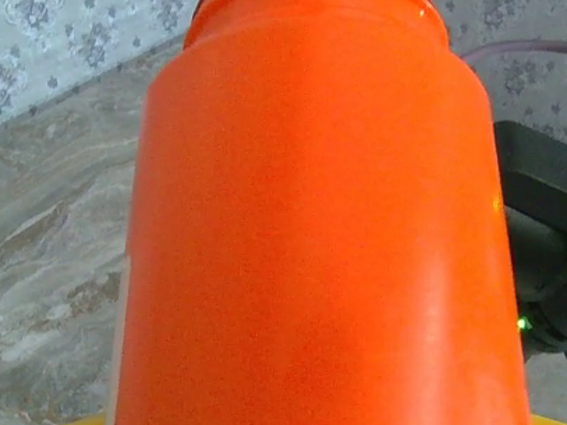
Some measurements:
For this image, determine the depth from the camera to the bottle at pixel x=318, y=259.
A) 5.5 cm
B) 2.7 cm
A)
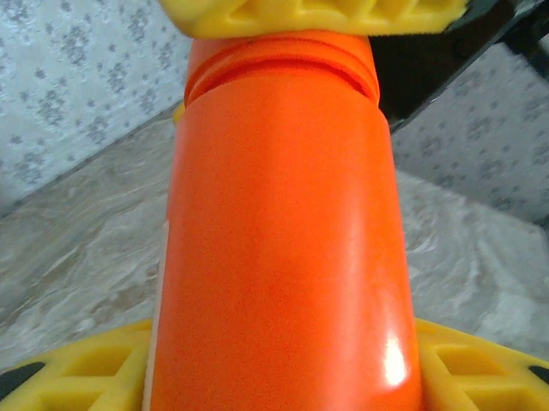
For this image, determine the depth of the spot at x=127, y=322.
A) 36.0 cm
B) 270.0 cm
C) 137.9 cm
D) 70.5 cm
A)
